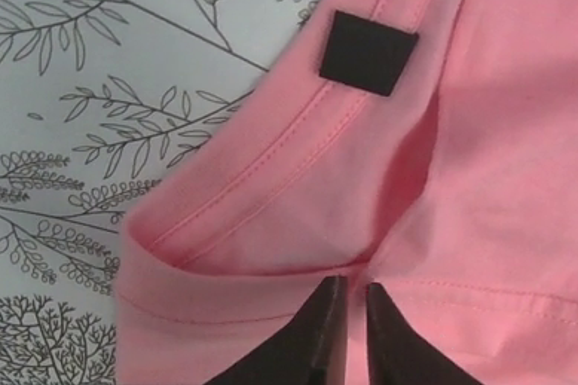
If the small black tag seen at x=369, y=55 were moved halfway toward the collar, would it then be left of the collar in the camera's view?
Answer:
no
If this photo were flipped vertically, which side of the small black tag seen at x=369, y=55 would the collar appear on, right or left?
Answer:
left
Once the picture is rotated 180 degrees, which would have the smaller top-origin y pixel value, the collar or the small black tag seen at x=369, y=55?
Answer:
the collar
